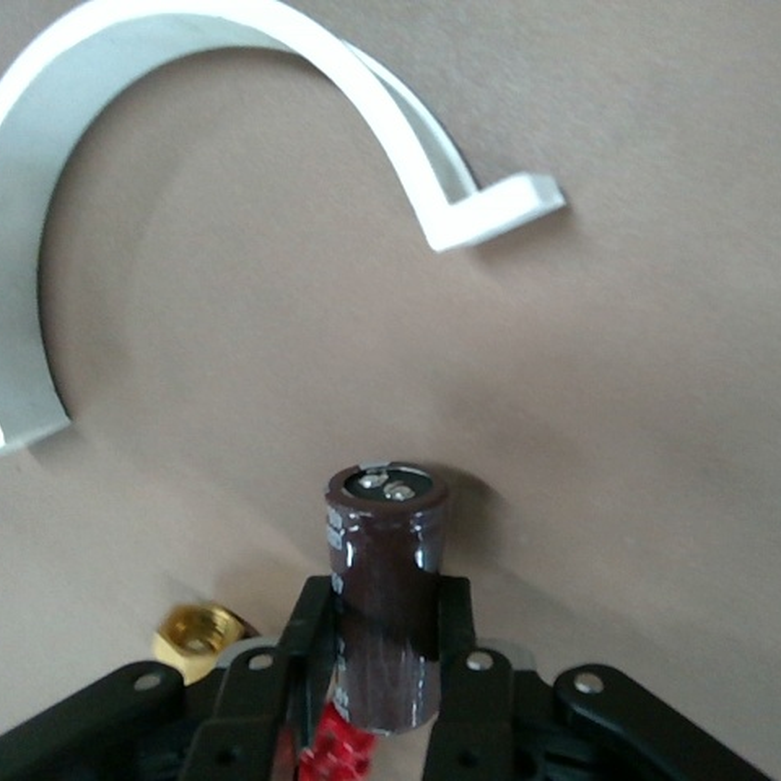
Question: What's the actual width across the dark brown capacitor?
Answer: 2.3 centimeters

Question: I need the length of the dark brown capacitor.
Answer: 6.6 centimeters

Question: Find the distance between the brass nut at (199, 637) and the dark brown capacitor at (386, 523).
Answer: 9.6 centimeters

Question: Of the brass nut and the dark brown capacitor, which is a longer way from the camera?
Answer: the brass nut

